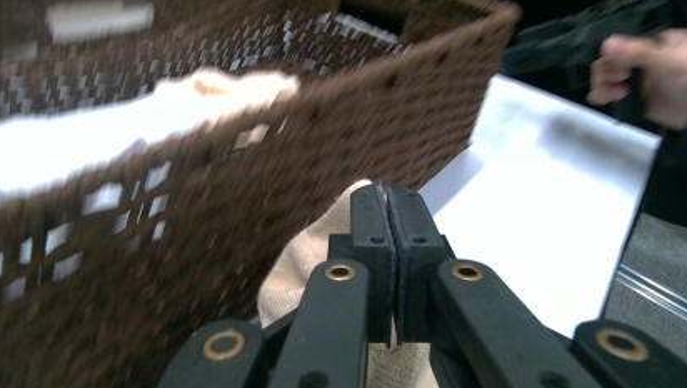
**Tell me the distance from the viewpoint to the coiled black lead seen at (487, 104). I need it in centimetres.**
not in view

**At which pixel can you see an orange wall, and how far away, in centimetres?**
no orange wall in view

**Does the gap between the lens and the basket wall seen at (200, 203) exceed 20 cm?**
no

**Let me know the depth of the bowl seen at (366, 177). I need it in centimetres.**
bowl not visible

